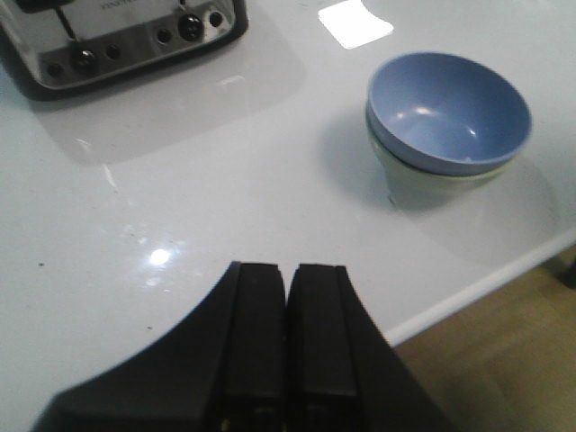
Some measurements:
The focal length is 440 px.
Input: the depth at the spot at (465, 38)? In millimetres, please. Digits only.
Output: 528
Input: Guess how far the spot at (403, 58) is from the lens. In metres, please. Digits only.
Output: 0.404
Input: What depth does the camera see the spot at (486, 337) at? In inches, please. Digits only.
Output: 42.9
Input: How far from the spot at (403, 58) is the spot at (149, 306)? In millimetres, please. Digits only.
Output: 308
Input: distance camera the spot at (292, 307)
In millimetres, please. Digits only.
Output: 103
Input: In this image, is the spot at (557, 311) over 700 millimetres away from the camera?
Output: Yep
